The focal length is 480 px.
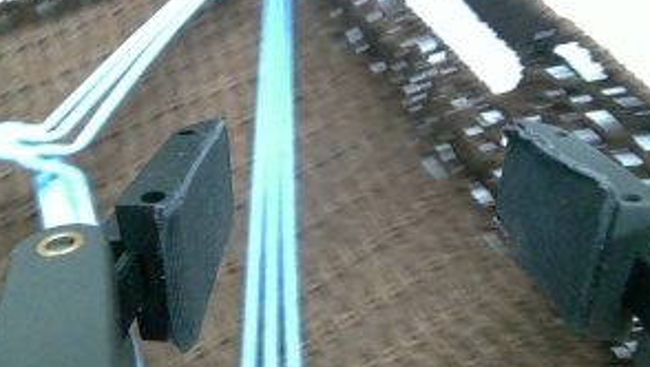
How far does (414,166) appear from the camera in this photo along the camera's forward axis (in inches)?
10.55

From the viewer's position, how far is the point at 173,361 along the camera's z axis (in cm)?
20.7

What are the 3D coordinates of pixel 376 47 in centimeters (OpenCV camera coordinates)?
(3.0, -7.9, 27.9)

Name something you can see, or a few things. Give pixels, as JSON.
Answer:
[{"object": "hanger bars", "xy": [270, 264]}]

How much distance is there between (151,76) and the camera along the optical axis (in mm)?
281

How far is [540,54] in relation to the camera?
19.0 cm

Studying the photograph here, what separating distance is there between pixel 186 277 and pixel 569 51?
0.539 feet

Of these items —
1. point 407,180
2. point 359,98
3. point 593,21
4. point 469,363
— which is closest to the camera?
point 469,363

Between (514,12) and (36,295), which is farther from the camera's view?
(514,12)

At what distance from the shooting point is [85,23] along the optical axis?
0.295 m

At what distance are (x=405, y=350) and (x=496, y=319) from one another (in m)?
0.049

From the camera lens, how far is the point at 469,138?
9.23 inches

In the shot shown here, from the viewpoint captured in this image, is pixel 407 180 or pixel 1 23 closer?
pixel 407 180

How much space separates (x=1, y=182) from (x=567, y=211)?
0.255 m

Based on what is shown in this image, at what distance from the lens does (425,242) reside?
0.809 feet

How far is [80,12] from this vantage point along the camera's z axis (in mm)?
298

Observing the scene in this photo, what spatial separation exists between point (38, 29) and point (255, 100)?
0.137 meters

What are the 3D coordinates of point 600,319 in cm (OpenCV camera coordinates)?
(4.9, 2.4, 8.4)
